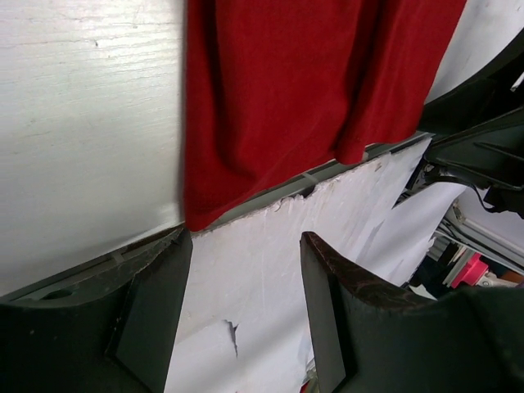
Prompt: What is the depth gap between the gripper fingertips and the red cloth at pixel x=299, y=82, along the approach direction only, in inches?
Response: Roughly 2.4 in.

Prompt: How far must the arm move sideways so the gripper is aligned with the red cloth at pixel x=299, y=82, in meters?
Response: Right by 0.026 m.

